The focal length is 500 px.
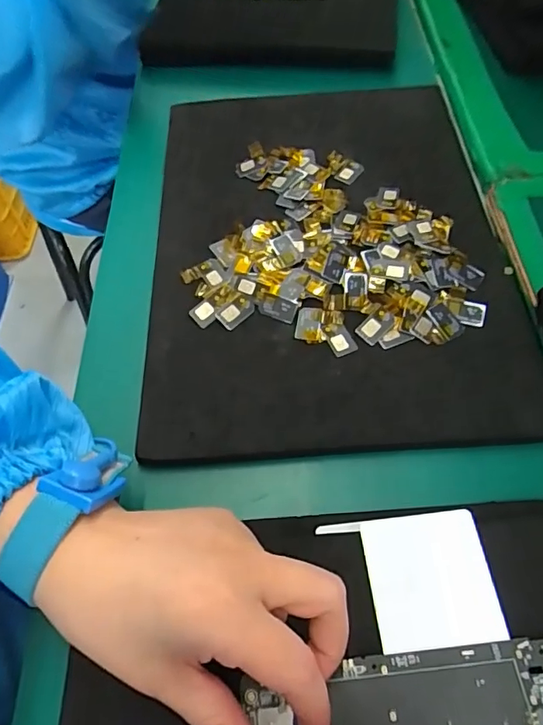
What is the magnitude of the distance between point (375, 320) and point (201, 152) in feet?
0.732

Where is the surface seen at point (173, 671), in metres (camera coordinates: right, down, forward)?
(-0.037, 0.117, 0.189)

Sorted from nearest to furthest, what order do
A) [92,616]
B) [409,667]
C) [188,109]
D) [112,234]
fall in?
1. [92,616]
2. [409,667]
3. [188,109]
4. [112,234]

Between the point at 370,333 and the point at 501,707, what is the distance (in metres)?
0.201

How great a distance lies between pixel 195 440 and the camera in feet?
0.956

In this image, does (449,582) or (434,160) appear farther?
(434,160)

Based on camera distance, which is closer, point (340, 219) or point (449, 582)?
point (449, 582)

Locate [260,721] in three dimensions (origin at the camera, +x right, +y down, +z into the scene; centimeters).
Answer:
(-0.5, 14.8, 20.7)

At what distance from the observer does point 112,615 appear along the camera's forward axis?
0.185 m

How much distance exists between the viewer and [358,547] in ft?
0.813

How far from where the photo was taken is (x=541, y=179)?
0.378 m

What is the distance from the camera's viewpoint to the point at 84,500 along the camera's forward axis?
0.692 ft

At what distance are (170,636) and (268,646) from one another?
1.39 inches

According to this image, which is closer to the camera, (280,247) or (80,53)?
(280,247)

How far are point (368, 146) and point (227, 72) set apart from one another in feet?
0.633

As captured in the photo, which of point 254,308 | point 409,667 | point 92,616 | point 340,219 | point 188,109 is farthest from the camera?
point 188,109

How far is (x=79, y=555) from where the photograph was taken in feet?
0.648

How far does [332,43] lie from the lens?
1.493 ft

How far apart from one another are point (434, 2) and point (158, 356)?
43.5cm

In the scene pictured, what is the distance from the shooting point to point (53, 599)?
0.195m

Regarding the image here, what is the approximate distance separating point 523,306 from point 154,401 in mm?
246

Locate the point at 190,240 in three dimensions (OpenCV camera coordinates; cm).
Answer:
(-5.9, -8.9, 36.7)

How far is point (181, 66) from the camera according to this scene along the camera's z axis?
20.33 inches
